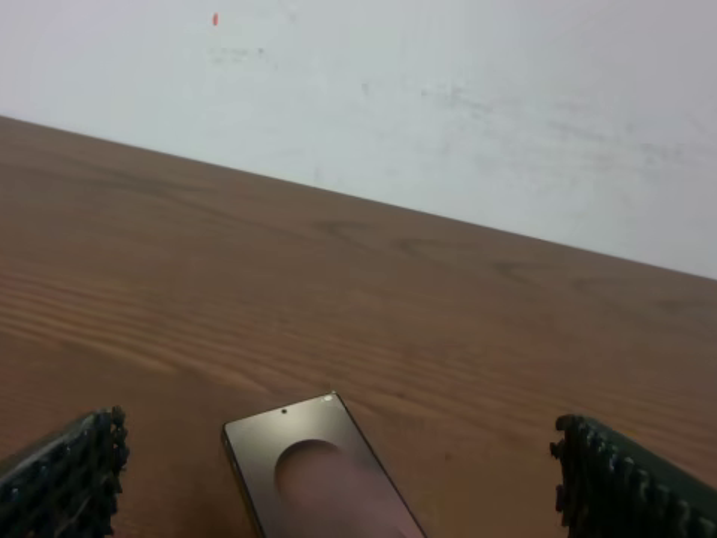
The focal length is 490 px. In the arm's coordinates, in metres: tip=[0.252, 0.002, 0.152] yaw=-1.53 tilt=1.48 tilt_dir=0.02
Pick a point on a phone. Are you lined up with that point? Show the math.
Phone: pixel (317, 490)
Where the gripper would land if it went straight down: below the picture
Gap right in the picture ≈ 0.014 m
Gap up in the picture ≈ 0.097 m
Picture right, in the arm's axes = (cos(yaw), sin(yaw)) = (cos(-1.53), sin(-1.53)) = (0.041, -0.999)
Picture up, in the arm's axes = (-sin(yaw), cos(yaw)) = (0.999, 0.041)
Move = gap right * picture right + gap up * picture up = 0.014 * (0.041, -0.999) + 0.097 * (0.999, 0.041) = (0.097, -0.010) m
Goal = tip + move = (0.252, 0.002) + (0.097, -0.010) = (0.349, -0.008) m
Length of the move = sqrt(0.097^2 + (-0.010)^2) = 0.098 m
Lined up (within 0.02 m)? 0.098 >= 0.02, so no
